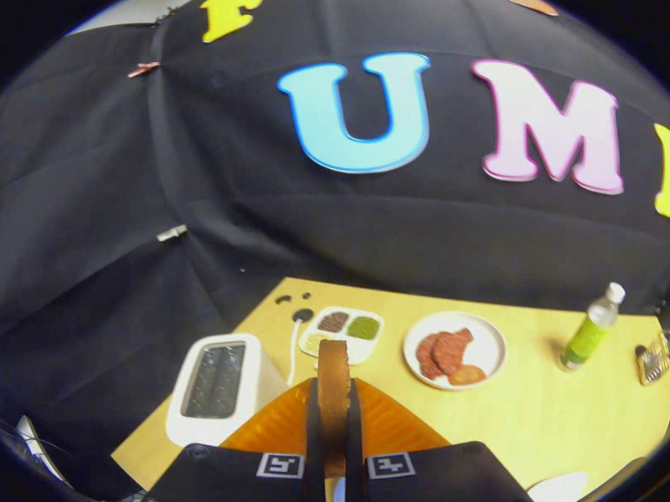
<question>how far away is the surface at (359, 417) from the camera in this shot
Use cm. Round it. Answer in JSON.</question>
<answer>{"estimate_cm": 10}</answer>
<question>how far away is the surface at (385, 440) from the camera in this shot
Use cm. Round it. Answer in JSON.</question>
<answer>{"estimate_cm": 8}</answer>
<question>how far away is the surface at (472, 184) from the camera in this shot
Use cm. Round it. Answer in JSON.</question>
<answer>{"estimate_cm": 49}</answer>
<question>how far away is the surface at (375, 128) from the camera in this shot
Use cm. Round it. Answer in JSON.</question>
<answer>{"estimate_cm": 50}</answer>
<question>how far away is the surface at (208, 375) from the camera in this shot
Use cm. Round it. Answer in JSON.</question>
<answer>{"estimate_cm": 31}</answer>
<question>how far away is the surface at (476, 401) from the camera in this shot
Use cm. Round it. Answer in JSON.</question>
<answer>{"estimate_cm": 35}</answer>
